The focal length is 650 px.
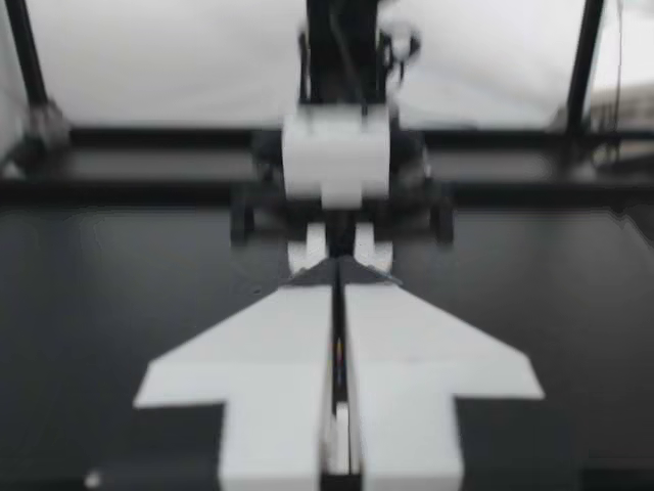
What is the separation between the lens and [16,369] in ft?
1.68

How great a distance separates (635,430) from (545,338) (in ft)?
0.34

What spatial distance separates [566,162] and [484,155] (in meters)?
0.10

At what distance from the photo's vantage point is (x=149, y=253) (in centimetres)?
64.9

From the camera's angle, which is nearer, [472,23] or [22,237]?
[22,237]

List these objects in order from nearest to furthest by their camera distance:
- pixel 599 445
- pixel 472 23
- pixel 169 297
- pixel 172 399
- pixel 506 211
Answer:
pixel 172 399 < pixel 599 445 < pixel 169 297 < pixel 506 211 < pixel 472 23

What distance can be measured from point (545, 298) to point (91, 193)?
0.51m

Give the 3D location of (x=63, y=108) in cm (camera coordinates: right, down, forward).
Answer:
(-40.7, -19.1, 93.5)

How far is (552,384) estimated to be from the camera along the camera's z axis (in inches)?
19.49

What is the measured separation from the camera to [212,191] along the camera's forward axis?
29.11 inches

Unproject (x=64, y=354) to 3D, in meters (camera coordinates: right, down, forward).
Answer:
(-0.228, 0.091, 0.526)

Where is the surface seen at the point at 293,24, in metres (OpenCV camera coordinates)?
(-0.072, -0.293, 0.877)

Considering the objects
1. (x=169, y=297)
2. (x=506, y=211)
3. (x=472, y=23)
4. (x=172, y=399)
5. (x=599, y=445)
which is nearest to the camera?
(x=172, y=399)

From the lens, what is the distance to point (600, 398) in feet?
1.58

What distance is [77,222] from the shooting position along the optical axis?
701mm

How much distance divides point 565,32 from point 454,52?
0.496ft

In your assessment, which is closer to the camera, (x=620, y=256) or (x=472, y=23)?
(x=620, y=256)

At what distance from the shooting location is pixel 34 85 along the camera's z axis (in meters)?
0.91

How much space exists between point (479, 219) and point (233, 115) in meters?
0.42

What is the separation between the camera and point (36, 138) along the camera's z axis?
893mm

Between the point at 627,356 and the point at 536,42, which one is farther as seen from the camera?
the point at 536,42

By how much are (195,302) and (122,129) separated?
1.322 ft

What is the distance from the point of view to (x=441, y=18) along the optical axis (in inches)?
34.19
